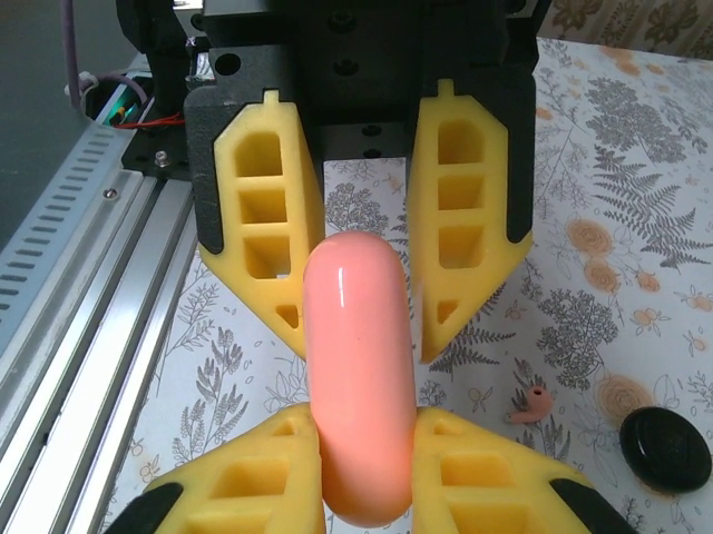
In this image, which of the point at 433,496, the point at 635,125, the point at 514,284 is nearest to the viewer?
the point at 433,496

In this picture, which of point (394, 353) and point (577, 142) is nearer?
point (394, 353)

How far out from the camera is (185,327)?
0.944 ft

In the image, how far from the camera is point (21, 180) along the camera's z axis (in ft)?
1.13

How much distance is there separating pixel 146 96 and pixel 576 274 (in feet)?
1.43

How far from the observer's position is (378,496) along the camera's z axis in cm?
7.7

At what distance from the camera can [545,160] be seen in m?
0.43

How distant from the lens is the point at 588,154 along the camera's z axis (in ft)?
1.45

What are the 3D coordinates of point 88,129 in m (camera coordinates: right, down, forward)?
(-0.243, -0.123, 0.386)

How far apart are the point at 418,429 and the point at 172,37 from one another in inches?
14.74

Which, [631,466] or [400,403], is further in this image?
[631,466]

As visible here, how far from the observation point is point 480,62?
0.327 ft

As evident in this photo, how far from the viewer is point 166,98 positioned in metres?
0.38

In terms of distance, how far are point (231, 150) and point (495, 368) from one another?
0.812 ft

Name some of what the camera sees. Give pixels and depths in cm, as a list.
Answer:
- black disc (665,447): 25.3 cm

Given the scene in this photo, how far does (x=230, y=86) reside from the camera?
0.329 feet

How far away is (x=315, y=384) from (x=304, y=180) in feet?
0.16

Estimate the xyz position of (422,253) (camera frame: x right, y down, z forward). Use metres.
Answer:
(0.015, -0.003, 0.101)
